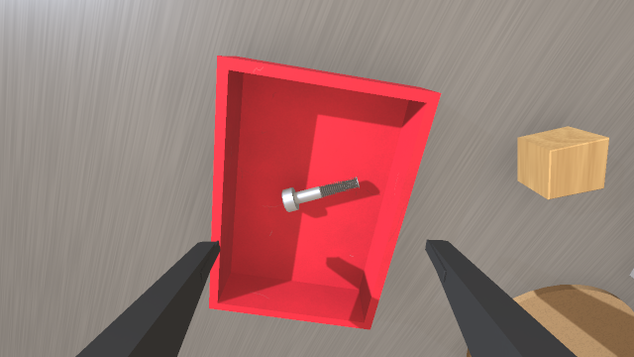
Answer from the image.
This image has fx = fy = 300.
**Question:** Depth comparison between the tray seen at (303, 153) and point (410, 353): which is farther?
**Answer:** point (410, 353)

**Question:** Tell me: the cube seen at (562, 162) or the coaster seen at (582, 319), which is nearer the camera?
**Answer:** cube

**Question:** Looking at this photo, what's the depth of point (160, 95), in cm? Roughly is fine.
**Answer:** 14

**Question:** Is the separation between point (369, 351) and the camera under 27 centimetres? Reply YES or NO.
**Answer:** YES

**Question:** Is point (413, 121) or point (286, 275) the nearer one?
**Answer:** point (413, 121)

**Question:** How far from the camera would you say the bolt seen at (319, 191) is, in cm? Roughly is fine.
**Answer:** 14

